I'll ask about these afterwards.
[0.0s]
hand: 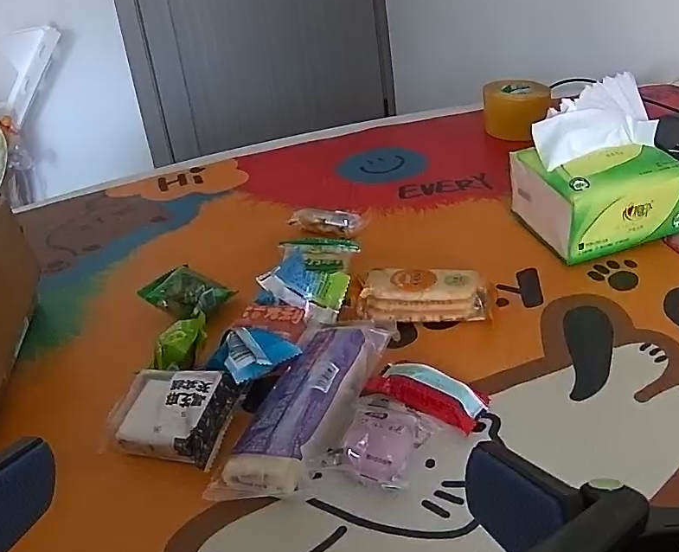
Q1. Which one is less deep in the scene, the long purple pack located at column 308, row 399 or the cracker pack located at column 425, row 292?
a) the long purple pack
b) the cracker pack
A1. a

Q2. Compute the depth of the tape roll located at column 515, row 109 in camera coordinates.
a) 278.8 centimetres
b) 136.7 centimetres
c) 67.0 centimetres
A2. c

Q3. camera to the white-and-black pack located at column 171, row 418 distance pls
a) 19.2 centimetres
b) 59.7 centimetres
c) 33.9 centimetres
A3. c

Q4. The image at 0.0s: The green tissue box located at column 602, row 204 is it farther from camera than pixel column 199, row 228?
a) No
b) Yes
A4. a

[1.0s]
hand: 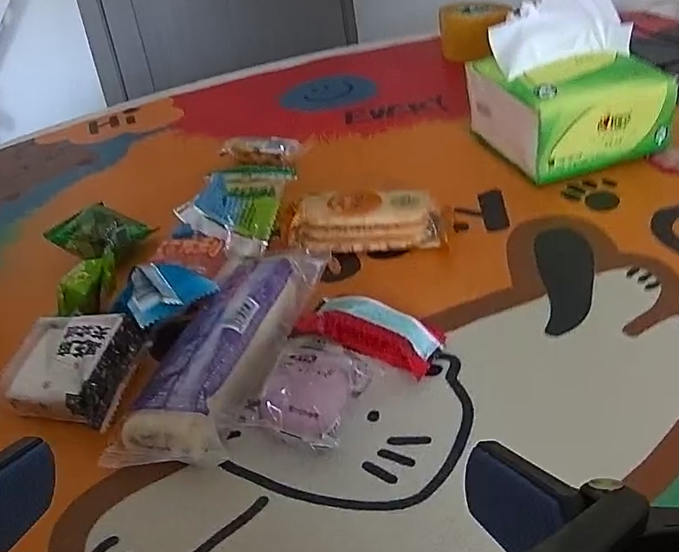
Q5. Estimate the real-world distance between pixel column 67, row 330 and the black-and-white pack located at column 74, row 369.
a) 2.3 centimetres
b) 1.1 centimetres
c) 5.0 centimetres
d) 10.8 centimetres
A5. a

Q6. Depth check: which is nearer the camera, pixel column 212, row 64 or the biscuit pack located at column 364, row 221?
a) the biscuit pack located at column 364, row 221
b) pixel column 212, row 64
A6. a

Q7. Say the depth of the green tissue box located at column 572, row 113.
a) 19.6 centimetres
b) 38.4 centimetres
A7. b

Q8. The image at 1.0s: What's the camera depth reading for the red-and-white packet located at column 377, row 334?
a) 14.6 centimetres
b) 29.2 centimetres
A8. b

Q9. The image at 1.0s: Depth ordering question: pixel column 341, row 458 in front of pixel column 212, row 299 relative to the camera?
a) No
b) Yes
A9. b

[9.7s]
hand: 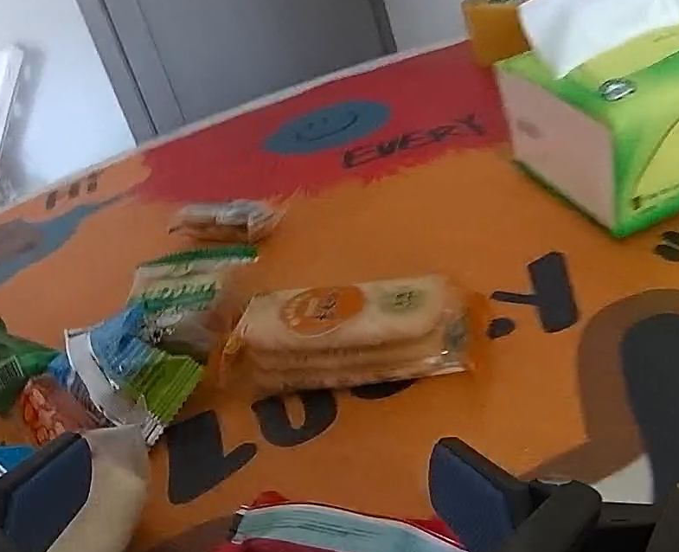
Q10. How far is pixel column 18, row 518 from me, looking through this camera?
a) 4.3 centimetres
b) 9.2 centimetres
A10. b

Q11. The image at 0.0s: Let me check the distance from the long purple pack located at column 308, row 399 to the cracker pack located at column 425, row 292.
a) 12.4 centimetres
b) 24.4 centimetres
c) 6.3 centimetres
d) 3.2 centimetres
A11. a

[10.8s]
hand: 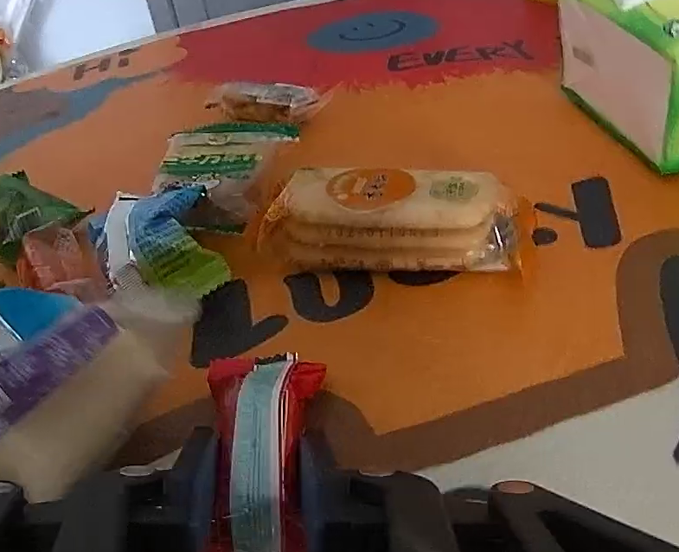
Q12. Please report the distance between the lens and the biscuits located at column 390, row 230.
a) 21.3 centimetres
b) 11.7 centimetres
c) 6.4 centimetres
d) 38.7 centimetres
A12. a

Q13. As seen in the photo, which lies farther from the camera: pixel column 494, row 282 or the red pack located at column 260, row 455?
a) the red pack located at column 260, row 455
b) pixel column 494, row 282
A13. b

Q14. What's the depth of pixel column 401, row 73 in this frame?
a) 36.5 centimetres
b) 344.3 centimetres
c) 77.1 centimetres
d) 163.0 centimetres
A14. a

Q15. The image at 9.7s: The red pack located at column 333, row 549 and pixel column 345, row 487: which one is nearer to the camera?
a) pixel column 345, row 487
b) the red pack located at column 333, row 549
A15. b

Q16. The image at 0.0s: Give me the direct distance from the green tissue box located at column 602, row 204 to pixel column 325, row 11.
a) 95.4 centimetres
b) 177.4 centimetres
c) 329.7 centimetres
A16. b

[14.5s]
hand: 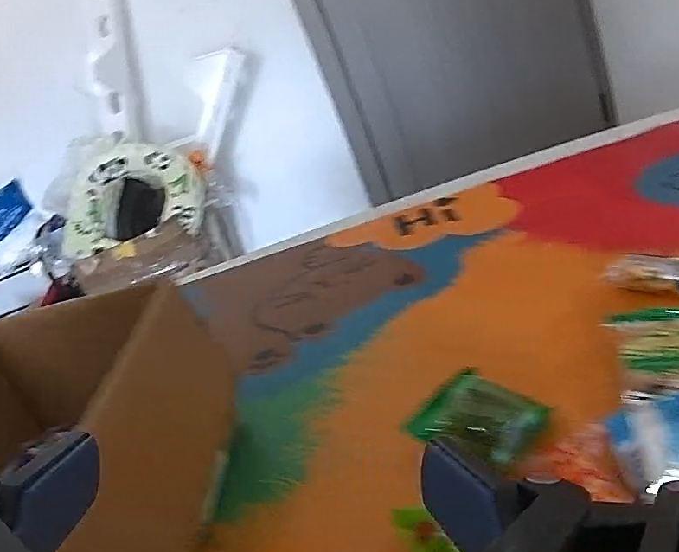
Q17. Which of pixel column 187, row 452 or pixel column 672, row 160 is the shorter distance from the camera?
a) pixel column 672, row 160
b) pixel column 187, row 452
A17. b

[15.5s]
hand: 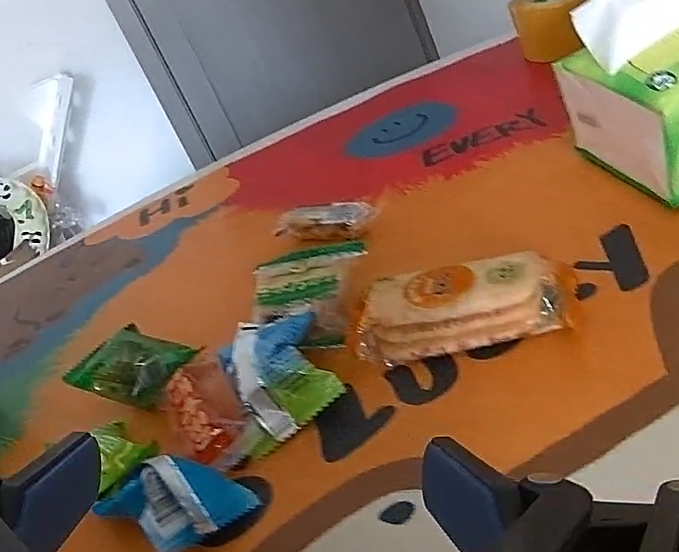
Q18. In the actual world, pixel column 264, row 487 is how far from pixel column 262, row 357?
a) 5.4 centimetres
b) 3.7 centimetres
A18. a

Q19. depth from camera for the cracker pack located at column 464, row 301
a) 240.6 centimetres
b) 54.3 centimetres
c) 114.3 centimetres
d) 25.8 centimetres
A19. d

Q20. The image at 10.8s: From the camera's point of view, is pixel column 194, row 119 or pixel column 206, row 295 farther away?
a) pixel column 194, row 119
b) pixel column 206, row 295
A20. a

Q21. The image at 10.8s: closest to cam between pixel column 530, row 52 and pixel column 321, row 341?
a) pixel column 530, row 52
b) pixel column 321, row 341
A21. b

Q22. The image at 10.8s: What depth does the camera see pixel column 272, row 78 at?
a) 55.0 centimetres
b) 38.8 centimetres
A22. b

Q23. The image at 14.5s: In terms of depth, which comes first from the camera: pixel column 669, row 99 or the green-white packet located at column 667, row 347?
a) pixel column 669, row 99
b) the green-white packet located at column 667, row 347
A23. b

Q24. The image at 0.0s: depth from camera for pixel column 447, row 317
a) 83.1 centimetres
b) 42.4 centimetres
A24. b

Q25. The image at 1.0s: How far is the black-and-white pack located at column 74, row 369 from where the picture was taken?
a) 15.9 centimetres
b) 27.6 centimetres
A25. b

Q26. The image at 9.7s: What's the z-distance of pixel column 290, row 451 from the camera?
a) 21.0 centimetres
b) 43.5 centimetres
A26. a

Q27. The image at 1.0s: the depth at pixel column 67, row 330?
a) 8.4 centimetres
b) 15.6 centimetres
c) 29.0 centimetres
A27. c

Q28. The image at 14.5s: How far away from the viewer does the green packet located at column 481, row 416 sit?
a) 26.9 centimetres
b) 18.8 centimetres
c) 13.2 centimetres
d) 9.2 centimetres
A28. a

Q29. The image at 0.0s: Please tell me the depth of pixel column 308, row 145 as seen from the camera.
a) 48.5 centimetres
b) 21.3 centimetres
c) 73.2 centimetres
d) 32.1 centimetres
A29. c

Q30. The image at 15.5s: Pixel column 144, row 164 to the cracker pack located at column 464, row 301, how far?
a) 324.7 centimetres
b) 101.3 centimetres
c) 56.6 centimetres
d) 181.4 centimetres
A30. d

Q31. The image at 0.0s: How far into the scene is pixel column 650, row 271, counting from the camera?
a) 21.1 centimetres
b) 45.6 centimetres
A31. b

